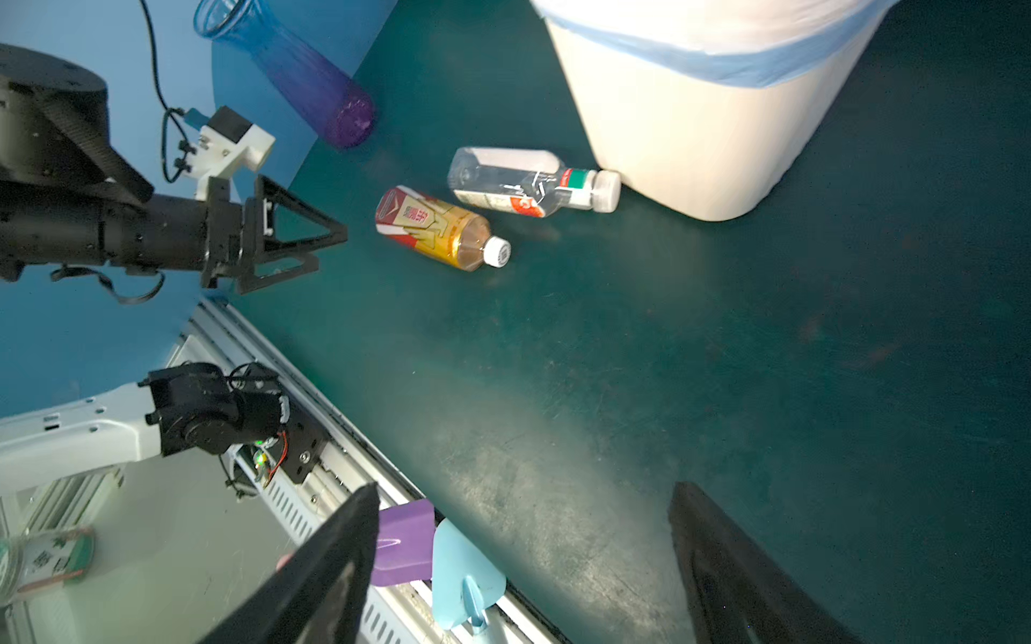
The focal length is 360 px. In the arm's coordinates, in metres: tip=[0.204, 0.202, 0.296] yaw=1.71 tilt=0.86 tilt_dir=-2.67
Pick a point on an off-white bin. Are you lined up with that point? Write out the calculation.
Off-white bin: pixel (699, 144)
Where the gripper would land, going straight down: (621, 449)
Offset right in the picture ≈ 0.091 m
Offset up in the picture ≈ 0.207 m
Picture right, in the arm's axes = (cos(yaw), sin(yaw)) = (cos(1.71), sin(1.71)) = (-0.139, 0.990)
Picture up, in the arm's axes = (-sin(yaw), cos(yaw)) = (-0.990, -0.139)
Move = offset right · picture right + offset up · picture up = 0.091 · (-0.139, 0.990) + 0.207 · (-0.990, -0.139) = (-0.218, 0.061) m
Goal = tip + move = (0.204, 0.202) + (-0.218, 0.061) = (-0.014, 0.263) m
Length of the move = √((-0.218)² + 0.061²) = 0.226 m
Lined up (within 0.02 m)? 0.226 ≥ 0.02, so no
